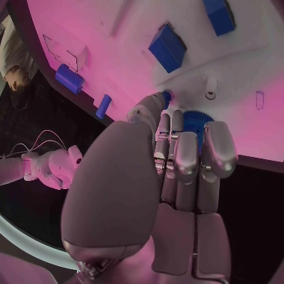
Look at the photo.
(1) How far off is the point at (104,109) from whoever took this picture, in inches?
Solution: 6.7 inches
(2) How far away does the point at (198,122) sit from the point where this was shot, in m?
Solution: 0.115 metres
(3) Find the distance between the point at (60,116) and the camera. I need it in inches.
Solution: 27.6 inches
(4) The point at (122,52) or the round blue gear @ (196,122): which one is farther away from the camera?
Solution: the round blue gear @ (196,122)
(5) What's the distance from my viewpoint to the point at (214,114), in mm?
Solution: 102 millimetres
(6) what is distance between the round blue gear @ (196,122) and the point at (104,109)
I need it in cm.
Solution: 14.8 centimetres
